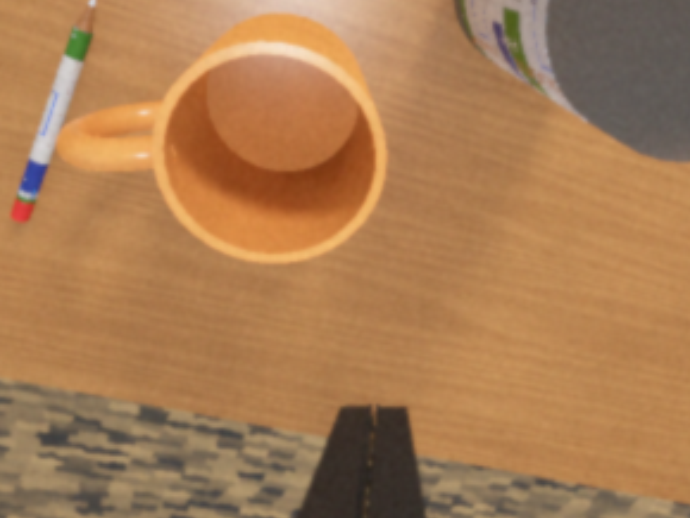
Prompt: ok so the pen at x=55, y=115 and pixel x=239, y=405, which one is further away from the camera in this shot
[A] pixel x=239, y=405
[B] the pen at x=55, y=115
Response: A

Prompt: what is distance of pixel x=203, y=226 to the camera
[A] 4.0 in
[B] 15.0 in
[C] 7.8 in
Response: C

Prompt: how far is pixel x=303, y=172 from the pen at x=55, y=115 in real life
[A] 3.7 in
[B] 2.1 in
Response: A

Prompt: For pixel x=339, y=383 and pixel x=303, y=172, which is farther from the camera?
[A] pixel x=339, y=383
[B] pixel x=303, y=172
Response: A

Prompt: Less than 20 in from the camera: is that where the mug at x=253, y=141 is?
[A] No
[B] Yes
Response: B

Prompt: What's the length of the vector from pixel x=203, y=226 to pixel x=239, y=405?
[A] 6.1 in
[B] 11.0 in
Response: A

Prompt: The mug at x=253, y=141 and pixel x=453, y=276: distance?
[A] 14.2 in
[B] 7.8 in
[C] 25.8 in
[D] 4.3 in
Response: D

